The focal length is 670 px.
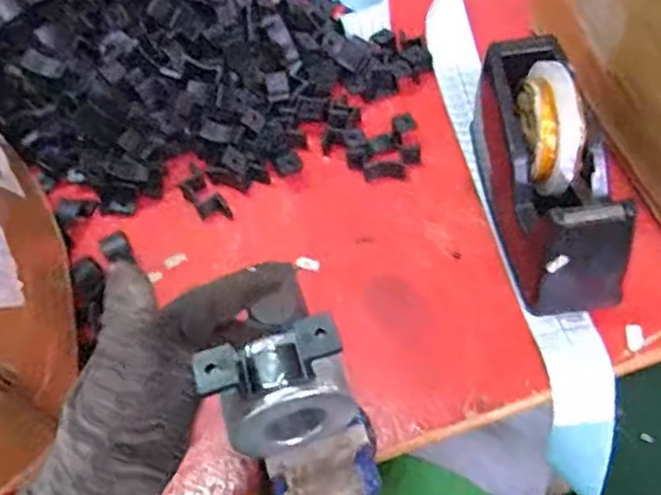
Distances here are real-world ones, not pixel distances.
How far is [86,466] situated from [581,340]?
325 millimetres

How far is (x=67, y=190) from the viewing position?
1.981ft

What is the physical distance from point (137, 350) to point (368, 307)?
22.4 centimetres

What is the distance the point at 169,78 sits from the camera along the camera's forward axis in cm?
57.0

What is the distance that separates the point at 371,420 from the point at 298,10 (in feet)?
1.33

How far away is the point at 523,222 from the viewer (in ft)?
1.53

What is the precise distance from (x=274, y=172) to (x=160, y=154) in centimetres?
9.9

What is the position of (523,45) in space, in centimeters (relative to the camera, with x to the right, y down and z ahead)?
(14.9, -15.6, 50.4)

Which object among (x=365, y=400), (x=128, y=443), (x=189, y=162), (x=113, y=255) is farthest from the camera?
(x=189, y=162)

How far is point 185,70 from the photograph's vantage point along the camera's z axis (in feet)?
1.88

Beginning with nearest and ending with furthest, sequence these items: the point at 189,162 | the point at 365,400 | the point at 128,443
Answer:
1. the point at 128,443
2. the point at 365,400
3. the point at 189,162

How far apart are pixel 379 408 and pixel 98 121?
0.34 m

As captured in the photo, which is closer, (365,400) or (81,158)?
(365,400)

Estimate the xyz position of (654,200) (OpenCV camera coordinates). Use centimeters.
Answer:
(24.6, -3.6, 48.9)

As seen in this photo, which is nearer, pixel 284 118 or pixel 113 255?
pixel 113 255

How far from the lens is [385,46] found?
0.64 m

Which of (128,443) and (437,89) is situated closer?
(128,443)

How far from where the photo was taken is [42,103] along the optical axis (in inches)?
23.64

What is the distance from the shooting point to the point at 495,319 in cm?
47.2

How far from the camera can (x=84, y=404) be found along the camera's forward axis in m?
0.29

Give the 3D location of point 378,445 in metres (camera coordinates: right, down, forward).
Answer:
(0.032, 0.129, 0.432)

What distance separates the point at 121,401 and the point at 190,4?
0.43 meters

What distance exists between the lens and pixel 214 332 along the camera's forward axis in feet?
1.09
